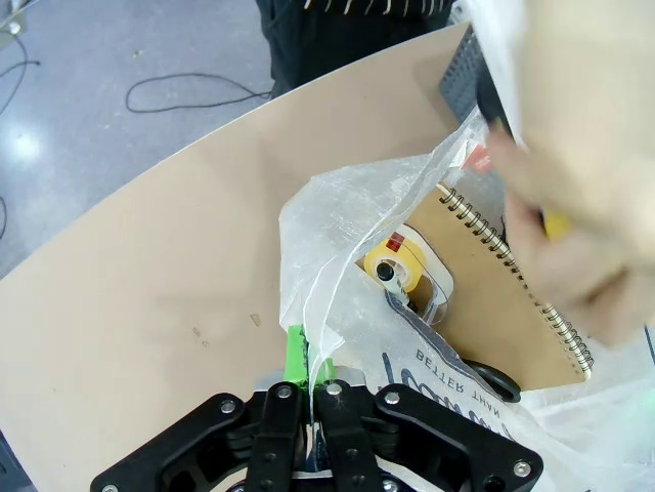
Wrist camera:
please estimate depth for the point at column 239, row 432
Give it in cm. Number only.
9.3

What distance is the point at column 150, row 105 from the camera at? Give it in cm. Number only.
128.6

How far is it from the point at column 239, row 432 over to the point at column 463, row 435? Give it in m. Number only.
0.060

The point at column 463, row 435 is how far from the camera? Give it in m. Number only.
0.085

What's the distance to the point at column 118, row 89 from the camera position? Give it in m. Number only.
1.285

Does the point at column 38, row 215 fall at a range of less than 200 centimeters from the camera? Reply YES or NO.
YES

